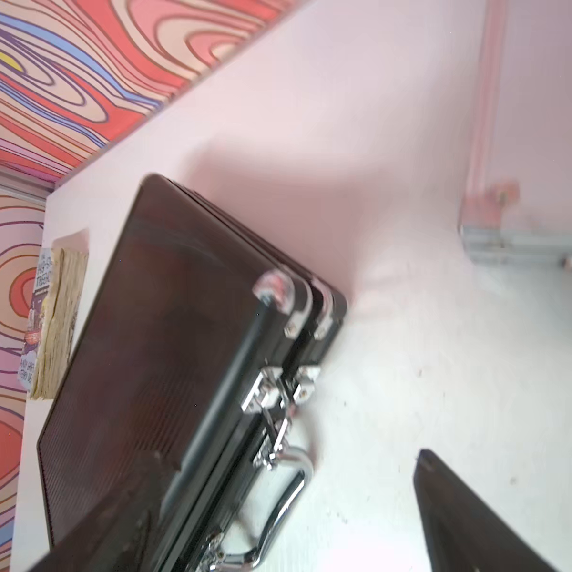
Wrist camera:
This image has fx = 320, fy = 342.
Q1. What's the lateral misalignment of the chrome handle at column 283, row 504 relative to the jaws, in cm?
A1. left: 0.5 cm

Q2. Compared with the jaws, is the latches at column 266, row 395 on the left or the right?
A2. left

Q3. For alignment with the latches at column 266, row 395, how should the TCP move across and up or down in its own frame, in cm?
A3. left: 1.4 cm, then down: 4.7 cm

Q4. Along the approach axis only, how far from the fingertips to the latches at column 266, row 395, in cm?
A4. about 7.6 cm

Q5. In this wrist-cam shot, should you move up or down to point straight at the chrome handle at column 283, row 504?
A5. down

